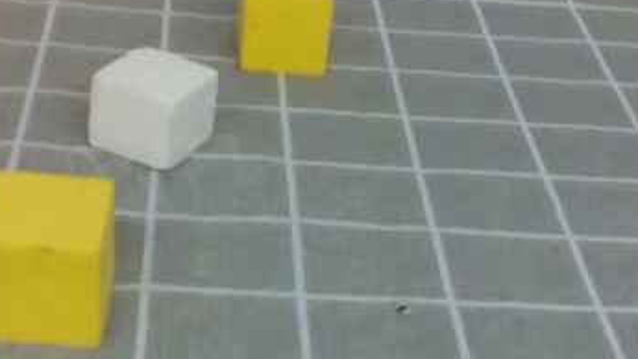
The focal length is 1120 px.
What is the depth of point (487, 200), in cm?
41.4
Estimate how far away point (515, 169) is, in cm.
43.4
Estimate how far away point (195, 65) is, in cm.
41.0
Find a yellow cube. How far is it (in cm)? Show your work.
Position in the image: (41, 234)
Opposite edges: (34, 342), (46, 174)
Apparent size = √((46 - 34)² + (342 - 174)²) = 168 px
Physical size ≈ 4.9 cm
Distance from the camera = focal length · physical size / apparent size = 1120 · 4.9 / 168 = 32.7 cm
